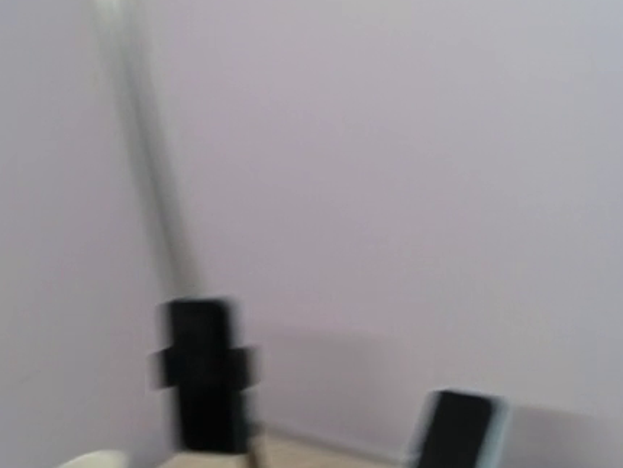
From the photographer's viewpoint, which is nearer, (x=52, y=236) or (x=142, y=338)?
(x=52, y=236)

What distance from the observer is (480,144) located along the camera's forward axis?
666mm

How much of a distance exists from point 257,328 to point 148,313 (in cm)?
14.7

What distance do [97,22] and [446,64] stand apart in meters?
0.459

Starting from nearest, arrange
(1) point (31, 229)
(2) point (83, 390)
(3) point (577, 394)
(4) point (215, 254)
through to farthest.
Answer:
(3) point (577, 394), (1) point (31, 229), (2) point (83, 390), (4) point (215, 254)

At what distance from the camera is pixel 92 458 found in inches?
29.24

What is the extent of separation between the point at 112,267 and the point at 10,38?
0.306 meters

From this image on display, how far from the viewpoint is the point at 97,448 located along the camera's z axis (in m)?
0.896

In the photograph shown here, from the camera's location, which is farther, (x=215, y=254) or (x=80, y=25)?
(x=215, y=254)

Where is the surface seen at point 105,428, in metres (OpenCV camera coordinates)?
(-0.262, 0.248, 0.904)

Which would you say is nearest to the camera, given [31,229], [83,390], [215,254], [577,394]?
[577,394]

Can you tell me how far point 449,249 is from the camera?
0.722 m

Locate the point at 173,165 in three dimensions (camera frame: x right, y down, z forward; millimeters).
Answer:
(-179, -88, 946)

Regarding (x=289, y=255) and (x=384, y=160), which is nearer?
(x=384, y=160)

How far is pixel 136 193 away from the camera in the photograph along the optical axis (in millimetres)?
937

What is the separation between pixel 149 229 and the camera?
95.5 cm

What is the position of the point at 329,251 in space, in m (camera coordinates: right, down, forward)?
(0.020, 0.019, 0.821)

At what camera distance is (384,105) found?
0.717 meters

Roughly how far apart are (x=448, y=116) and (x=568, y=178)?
12.6cm

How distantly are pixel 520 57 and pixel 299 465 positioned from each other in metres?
0.530

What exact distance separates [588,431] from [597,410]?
2.6cm

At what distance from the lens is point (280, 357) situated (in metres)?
0.932

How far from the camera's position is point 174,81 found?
892 mm
